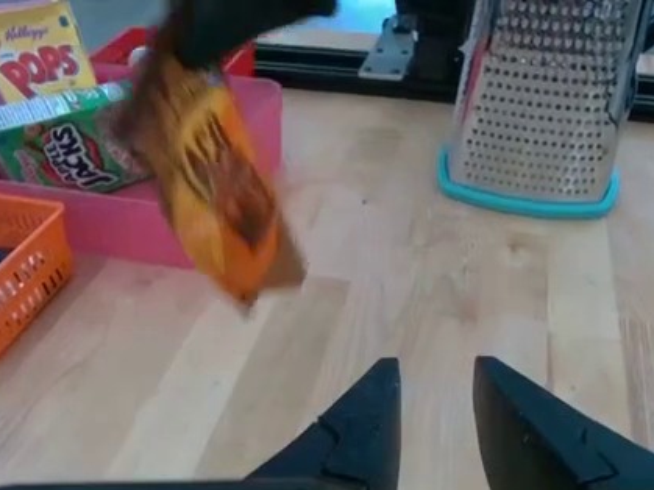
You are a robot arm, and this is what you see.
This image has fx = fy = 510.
State the lateral offset of the green carton at 44,134 with respect to the gripper tips. In centimetres, please. Tell me briefly. Answer: Something like 27.3 centimeters left.
The orange-brown taco packet at 183,130 — depth (centimetres)? Tell me briefly. Answer: Roughly 17.5 centimeters from the viewpoint.
In the direction the fingers point, how far is the green carton at 44,134 ahead of the jaws (centimetres)? Tell me briefly. Answer: About 30.1 centimeters.
